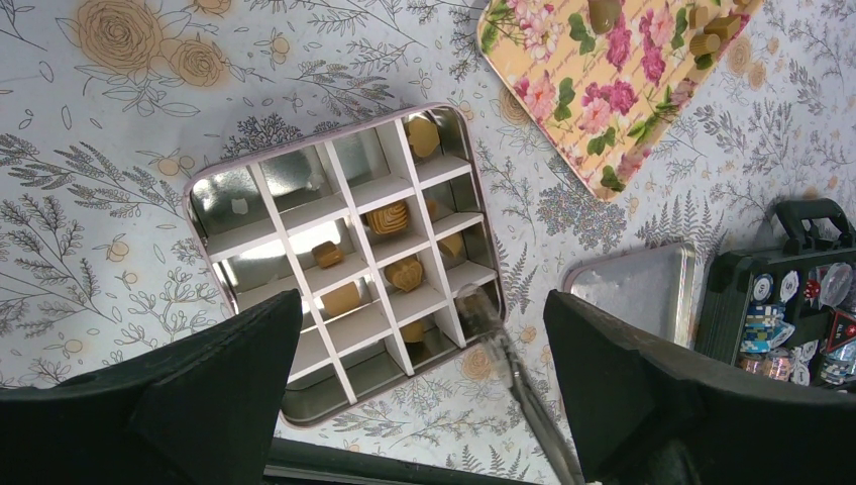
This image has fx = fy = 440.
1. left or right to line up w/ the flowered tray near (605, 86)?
right
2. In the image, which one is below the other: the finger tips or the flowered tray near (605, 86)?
the finger tips
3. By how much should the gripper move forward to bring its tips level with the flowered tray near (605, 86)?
28.3 centimetres
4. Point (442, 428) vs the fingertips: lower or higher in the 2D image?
lower
